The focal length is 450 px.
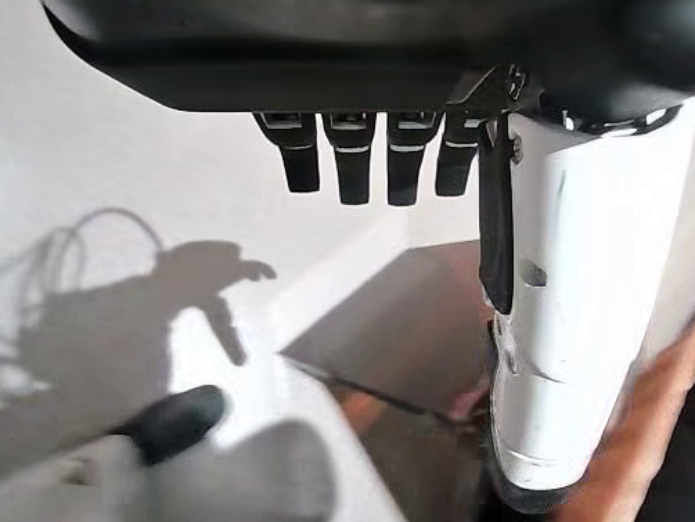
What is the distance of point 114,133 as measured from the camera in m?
0.546

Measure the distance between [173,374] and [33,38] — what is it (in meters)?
0.422

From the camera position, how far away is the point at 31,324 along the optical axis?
499mm

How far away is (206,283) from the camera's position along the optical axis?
56.7cm

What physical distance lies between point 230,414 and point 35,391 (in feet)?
0.659

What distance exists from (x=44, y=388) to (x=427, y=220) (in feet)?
1.714

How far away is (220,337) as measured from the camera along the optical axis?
1.856ft

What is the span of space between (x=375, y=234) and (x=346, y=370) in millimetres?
197

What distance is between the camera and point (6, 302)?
493 millimetres

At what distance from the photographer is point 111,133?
21.44 inches

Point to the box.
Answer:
[396, 337]

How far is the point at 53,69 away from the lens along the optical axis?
529 mm

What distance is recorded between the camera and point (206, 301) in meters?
0.565

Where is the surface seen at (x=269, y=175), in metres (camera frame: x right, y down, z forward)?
(-0.107, -0.119, 0.618)

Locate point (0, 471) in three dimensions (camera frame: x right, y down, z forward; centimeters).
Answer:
(-34.2, 20.7, 47.9)
